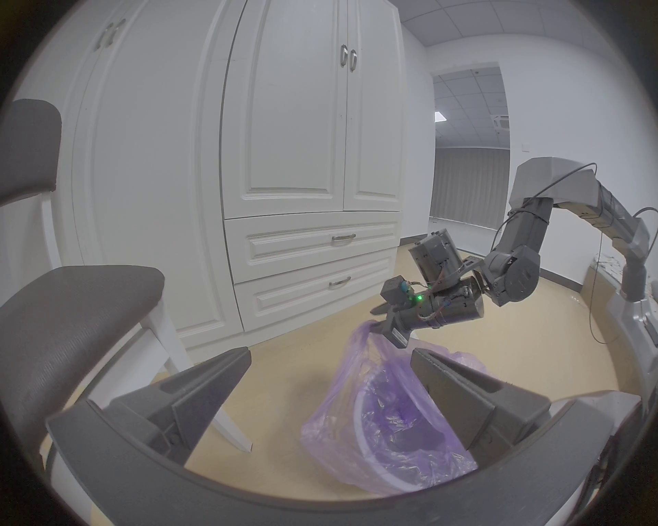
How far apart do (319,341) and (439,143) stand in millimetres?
6985

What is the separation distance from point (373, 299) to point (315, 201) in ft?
1.94

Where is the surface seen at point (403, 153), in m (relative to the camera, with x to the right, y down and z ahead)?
(0.360, -0.533, 0.731)

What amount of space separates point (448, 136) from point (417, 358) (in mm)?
6522

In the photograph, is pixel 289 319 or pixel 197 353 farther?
pixel 289 319

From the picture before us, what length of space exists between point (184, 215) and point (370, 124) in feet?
2.33

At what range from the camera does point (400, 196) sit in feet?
2.63

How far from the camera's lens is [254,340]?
0.58m

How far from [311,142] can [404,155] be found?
1.708 feet

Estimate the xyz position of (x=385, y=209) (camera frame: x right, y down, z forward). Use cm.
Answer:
(25.5, -24.4, 76.1)

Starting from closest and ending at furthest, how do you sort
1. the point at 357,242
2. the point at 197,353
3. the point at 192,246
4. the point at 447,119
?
1. the point at 192,246
2. the point at 197,353
3. the point at 357,242
4. the point at 447,119

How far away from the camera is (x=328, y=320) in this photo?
74.9 centimetres

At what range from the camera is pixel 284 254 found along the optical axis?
542 millimetres

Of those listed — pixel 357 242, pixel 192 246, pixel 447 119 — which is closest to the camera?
pixel 192 246

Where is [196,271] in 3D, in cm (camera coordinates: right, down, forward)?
(-34.6, 1.9, 40.1)

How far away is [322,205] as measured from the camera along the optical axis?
1.875 feet

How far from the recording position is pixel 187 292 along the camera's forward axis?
0.40 meters

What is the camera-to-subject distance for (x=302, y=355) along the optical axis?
56.5cm

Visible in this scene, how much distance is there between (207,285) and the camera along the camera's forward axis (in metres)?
0.43

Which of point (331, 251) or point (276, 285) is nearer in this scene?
point (276, 285)

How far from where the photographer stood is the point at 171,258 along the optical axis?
353 millimetres

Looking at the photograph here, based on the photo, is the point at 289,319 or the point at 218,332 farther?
the point at 289,319

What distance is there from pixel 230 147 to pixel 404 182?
76.9cm
